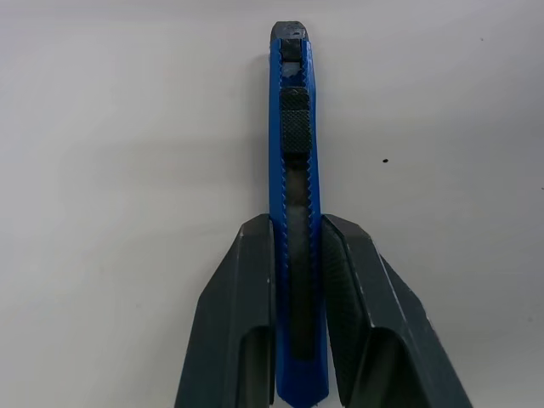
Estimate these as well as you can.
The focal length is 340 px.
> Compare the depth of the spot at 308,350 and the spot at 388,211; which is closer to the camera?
The spot at 308,350
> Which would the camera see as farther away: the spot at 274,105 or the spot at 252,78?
The spot at 252,78
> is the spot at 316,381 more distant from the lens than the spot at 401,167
No
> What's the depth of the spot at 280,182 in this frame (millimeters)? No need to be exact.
About 96 mm
